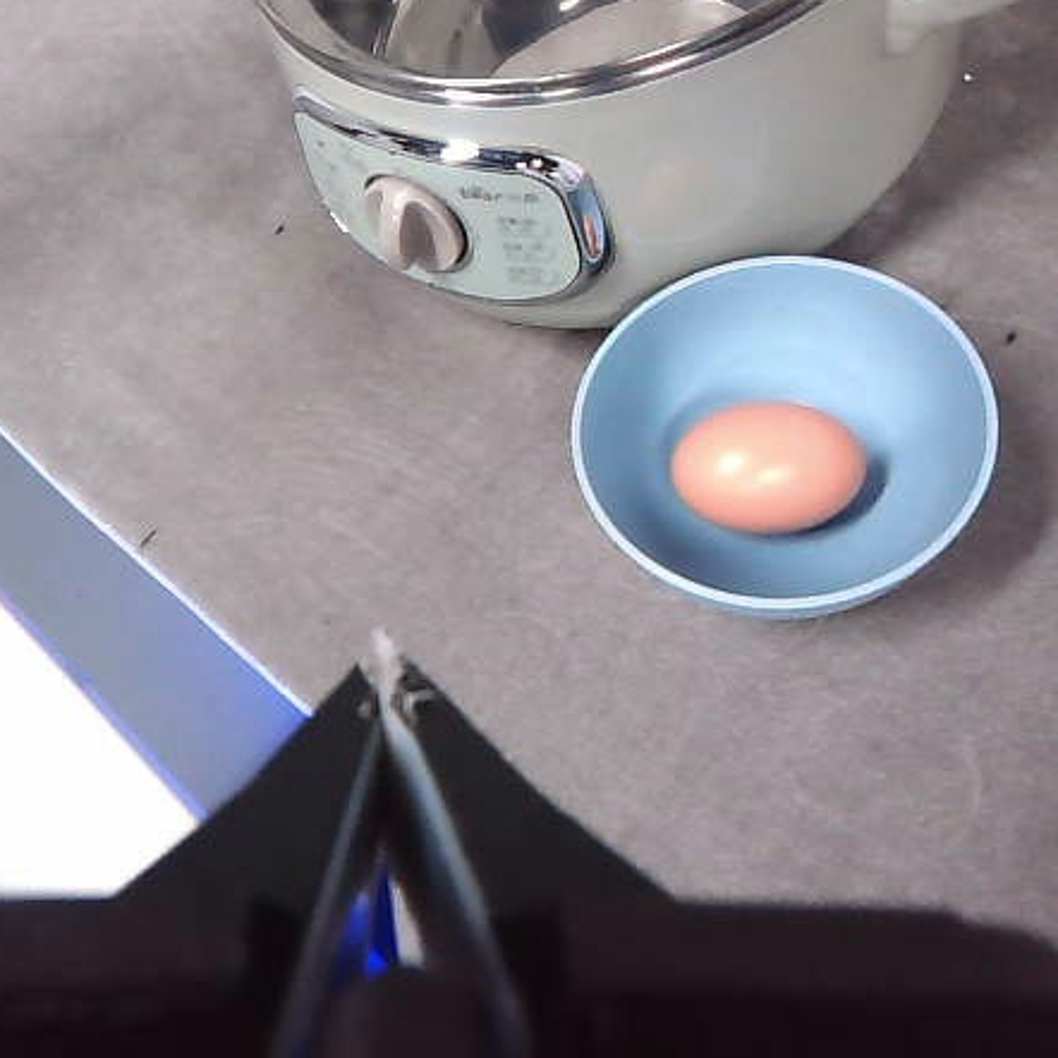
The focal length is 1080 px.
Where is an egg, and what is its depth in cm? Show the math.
Position in the image: (769, 465)
Opposite edges: (768, 403), (768, 532)
Apparent size = 532 - 403 = 129 px
Real size ≈ 4.3 cm
Depth = focal length * real size / apparent size = 1080 * 4.3 / 129 = 36.0 cm
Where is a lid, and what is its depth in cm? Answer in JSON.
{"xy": [472, 5], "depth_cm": 45.4}
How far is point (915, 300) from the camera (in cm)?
33.1
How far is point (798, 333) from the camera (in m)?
0.366
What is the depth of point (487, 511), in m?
0.405
